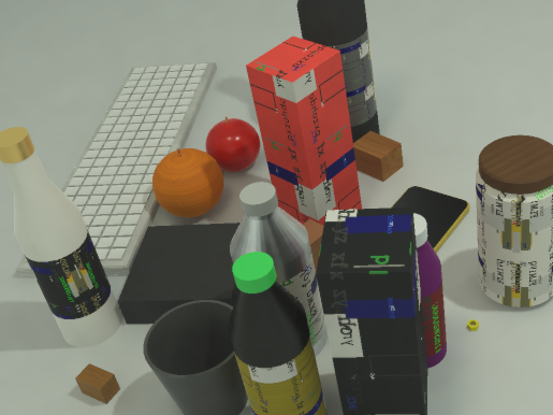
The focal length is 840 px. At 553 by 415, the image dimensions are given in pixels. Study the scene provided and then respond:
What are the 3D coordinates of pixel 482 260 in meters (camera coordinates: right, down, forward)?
(0.192, 0.050, 0.771)

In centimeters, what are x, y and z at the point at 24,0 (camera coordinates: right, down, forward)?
(-46.3, -38.1, 156.8)

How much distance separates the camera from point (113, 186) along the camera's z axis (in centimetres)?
102.0

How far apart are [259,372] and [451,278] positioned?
0.271 meters

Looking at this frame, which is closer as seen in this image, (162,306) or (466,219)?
(162,306)

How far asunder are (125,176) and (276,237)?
1.269ft

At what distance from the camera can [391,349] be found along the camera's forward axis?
62.9 cm

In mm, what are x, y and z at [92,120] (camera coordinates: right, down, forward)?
(-255, -121, 1184)

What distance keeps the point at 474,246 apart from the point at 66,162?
21.66 inches

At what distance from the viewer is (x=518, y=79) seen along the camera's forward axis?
108.6 cm

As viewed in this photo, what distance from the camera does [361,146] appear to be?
96.9 cm

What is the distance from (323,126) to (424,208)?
160 millimetres

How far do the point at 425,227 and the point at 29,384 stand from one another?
16.25 inches

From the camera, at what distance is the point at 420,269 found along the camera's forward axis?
677mm

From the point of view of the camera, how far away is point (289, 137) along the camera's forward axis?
0.824 meters

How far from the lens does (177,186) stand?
0.926 m

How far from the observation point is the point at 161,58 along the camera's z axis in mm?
1298

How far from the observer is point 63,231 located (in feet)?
2.496

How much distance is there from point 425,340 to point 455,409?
6.2 cm

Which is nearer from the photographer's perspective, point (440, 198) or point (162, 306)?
point (162, 306)
